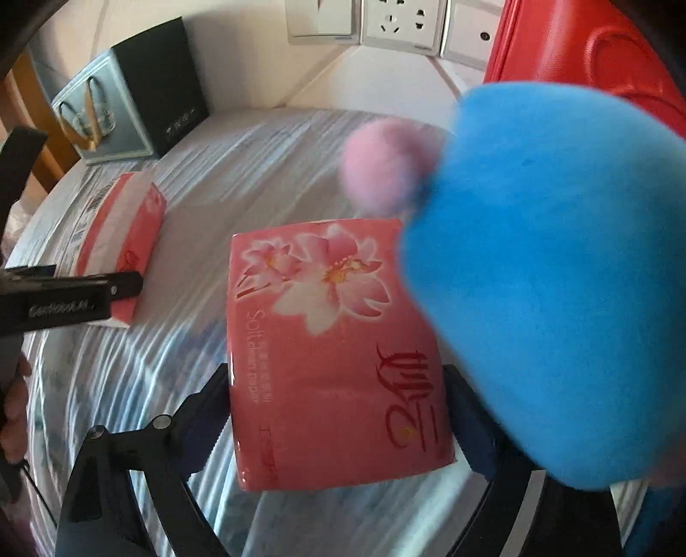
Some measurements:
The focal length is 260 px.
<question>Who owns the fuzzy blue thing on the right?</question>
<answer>Can't tell from the photo</answer>
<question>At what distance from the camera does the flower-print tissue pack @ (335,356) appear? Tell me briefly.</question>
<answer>Around 3.8 inches.</answer>
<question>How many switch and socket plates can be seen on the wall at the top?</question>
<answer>There are three plates on the wall.</answer>
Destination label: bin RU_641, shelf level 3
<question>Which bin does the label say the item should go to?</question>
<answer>The label says it should go to bin RU_641.</answer>
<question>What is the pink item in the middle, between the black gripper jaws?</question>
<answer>A pack of tissues</answer>
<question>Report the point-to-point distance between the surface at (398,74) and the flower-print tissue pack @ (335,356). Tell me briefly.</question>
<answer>About 11.5 inches.</answer>
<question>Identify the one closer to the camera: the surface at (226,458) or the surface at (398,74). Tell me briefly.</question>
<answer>The surface at (226,458) sits closer.</answer>
